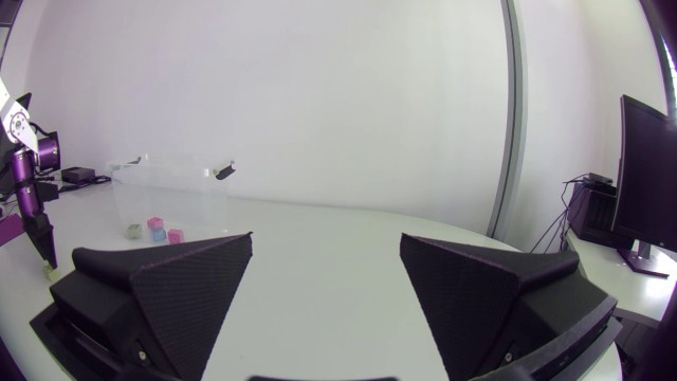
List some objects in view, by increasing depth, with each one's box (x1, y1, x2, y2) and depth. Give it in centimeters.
- clear plastic box: [109, 155, 227, 244]; 39.7 cm
- green cube: [126, 223, 142, 239]; 39.7 cm
- pink cube: [147, 217, 164, 230]; 40.1 cm
- pink cube: [167, 229, 184, 244]; 41.3 cm

